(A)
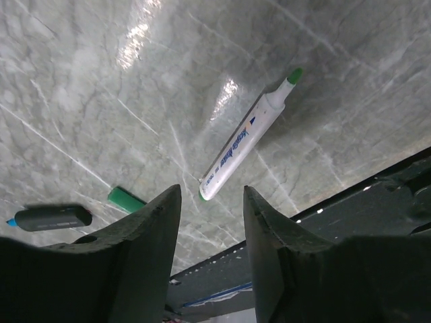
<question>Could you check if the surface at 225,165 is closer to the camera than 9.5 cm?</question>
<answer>No</answer>
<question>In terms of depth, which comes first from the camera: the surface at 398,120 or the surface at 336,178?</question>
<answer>The surface at 398,120</answer>
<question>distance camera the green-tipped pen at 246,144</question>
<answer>15.7 cm</answer>
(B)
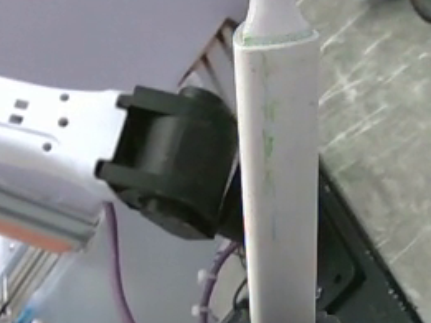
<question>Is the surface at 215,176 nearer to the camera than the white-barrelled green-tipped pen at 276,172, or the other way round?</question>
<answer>The white-barrelled green-tipped pen at 276,172</answer>
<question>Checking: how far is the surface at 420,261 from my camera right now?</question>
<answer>38.7 cm</answer>
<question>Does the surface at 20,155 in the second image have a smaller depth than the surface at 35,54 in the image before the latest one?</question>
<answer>No</answer>
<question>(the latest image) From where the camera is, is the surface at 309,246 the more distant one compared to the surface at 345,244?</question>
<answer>No</answer>
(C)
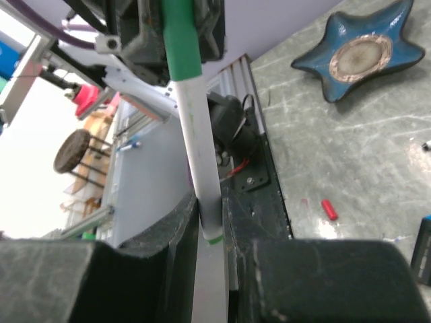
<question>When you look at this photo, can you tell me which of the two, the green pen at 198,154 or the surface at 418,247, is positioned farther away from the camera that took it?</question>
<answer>The surface at 418,247</answer>
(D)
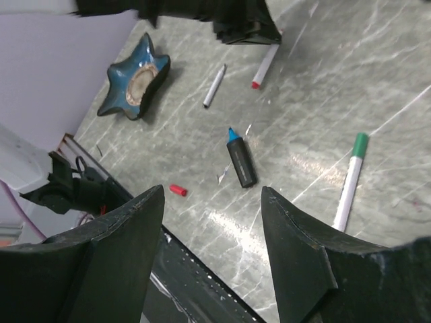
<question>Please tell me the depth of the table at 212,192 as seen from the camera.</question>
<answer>40.9 cm</answer>
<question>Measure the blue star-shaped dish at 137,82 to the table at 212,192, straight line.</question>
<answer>35.0 cm</answer>
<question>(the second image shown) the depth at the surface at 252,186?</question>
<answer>11.3 cm</answer>
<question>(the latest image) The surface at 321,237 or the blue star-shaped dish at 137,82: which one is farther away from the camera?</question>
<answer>The blue star-shaped dish at 137,82</answer>
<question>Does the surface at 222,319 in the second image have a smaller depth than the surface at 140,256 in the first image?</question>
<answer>No</answer>
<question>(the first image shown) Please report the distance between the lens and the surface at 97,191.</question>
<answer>22.4 cm</answer>
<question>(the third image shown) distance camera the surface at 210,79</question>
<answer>76.8 cm</answer>
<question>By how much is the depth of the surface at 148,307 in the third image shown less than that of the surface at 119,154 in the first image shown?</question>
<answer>12.8 cm</answer>
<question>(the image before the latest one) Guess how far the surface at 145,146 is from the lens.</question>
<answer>82.9 cm</answer>
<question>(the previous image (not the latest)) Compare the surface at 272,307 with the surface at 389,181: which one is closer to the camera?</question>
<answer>The surface at 272,307</answer>
